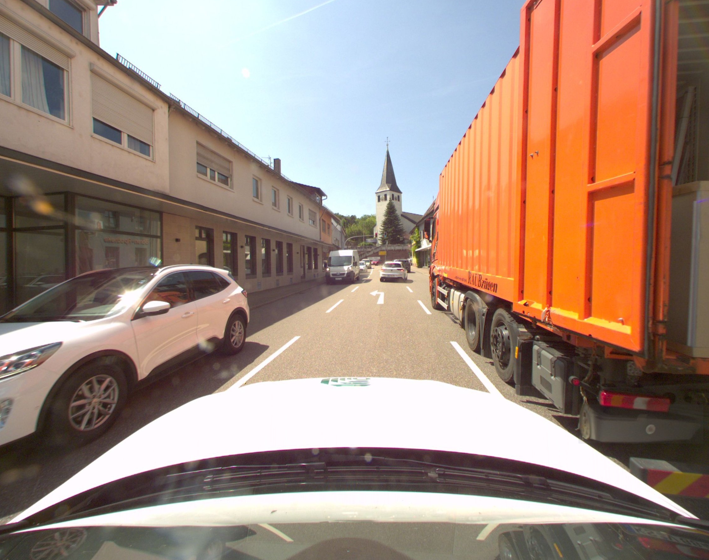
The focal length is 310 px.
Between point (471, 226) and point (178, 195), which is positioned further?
point (178, 195)

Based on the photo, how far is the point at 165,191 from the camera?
365 inches

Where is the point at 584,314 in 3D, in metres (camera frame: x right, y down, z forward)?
(1.51, 0.22, 2.11)

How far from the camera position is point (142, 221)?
884 centimetres

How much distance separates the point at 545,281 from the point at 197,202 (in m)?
11.8

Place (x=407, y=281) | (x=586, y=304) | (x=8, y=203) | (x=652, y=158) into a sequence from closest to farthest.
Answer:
(x=652, y=158) < (x=586, y=304) < (x=8, y=203) < (x=407, y=281)

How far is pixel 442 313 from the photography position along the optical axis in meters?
8.91

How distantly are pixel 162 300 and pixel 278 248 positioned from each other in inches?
620

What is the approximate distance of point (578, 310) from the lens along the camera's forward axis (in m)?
2.14

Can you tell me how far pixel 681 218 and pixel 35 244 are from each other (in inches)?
433

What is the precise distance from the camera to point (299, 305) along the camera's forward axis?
11492 millimetres

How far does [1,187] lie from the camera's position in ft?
20.1

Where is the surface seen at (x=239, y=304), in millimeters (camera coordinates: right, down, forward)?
(-2125, 434, 5566)

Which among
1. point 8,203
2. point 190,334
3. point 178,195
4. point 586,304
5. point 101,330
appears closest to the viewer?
point 586,304

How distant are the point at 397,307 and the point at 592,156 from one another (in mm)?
8238

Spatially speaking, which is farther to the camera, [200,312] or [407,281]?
[407,281]

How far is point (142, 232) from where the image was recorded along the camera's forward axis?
8870 millimetres

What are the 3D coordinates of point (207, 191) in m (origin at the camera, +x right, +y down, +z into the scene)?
(-5.90, -3.49, 11.78)

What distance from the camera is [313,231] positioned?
26401mm

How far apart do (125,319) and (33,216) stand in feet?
32.7

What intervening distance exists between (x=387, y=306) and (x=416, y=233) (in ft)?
127

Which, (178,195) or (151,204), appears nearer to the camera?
(151,204)

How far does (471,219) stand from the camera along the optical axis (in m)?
5.29
